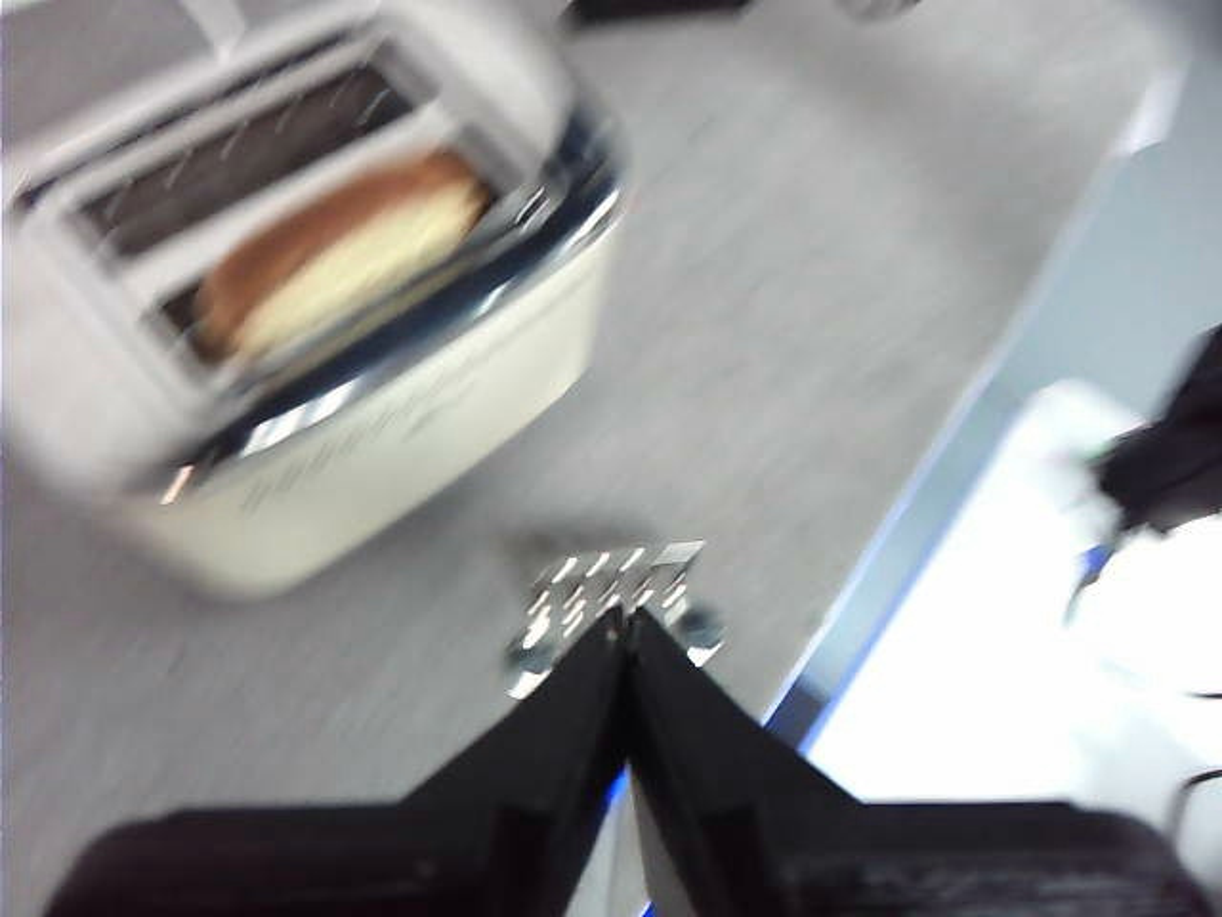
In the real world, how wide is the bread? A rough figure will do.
42 millimetres
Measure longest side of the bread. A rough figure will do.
118 millimetres
